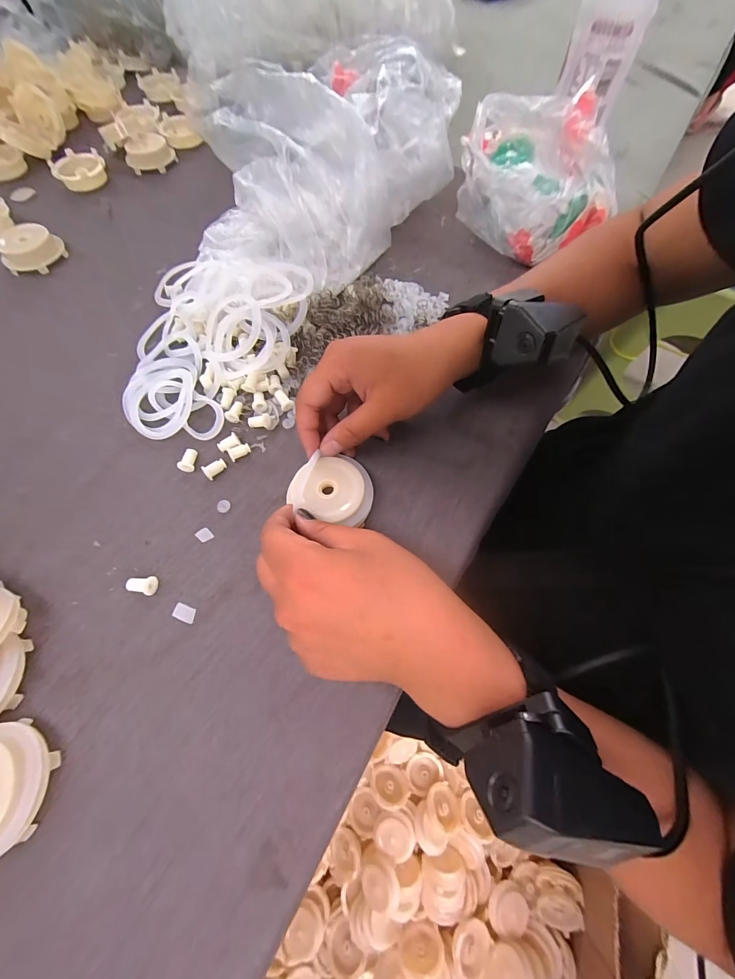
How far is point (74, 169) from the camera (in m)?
0.42
